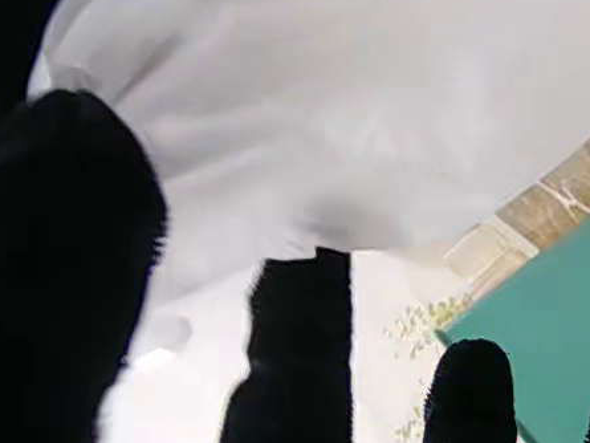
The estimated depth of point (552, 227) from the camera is sixty centimetres.
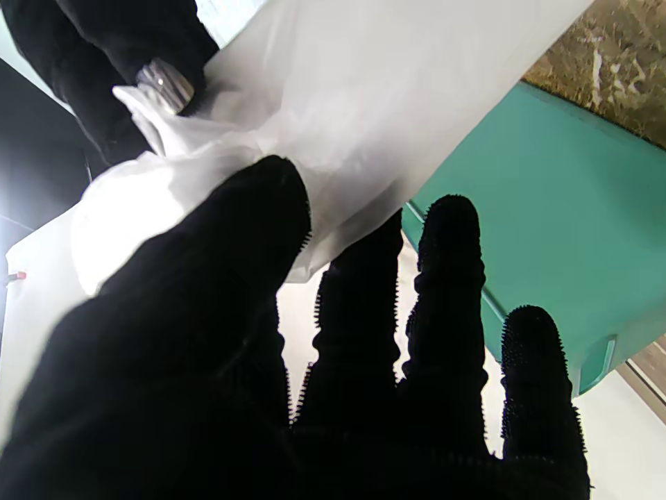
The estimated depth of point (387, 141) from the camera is twelve centimetres.
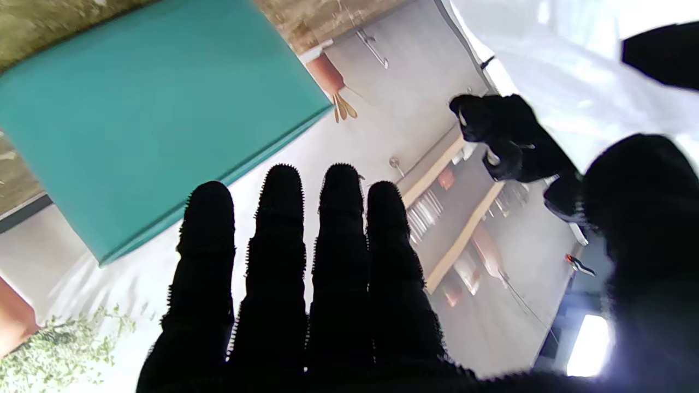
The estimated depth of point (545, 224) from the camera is one hundred ten centimetres.
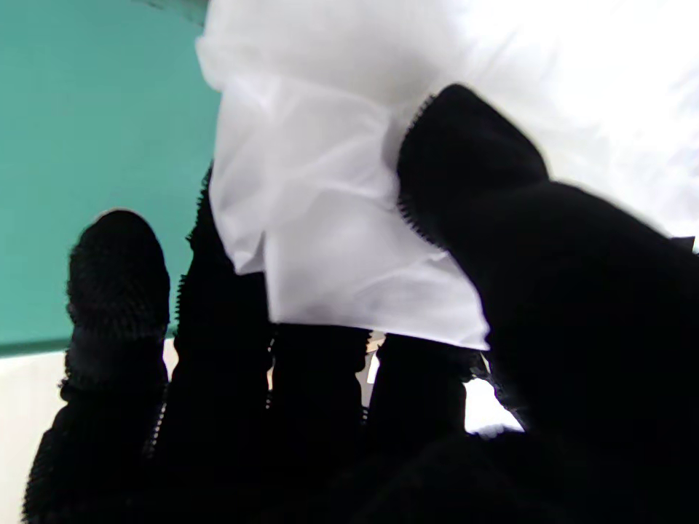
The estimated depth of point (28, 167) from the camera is twelve centimetres.
